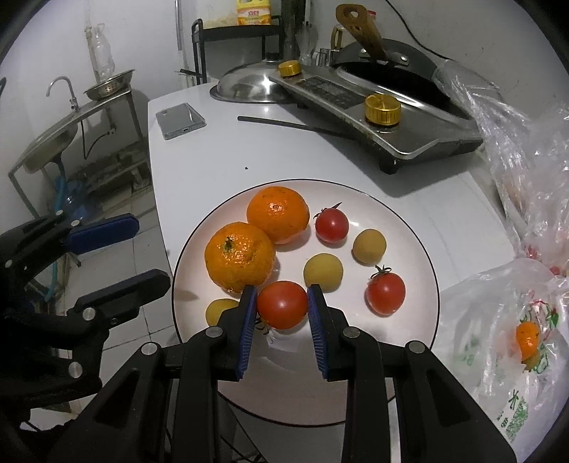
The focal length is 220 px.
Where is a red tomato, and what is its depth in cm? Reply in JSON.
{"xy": [282, 305], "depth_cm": 11.0}
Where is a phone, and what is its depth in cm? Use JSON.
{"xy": [180, 119], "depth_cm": 33.6}
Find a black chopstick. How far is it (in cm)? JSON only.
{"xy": [295, 125], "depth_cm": 31.8}
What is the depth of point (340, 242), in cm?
17.2
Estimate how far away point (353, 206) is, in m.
0.175
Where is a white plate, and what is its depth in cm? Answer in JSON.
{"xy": [420, 249], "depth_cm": 14.1}
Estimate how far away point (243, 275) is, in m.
0.121
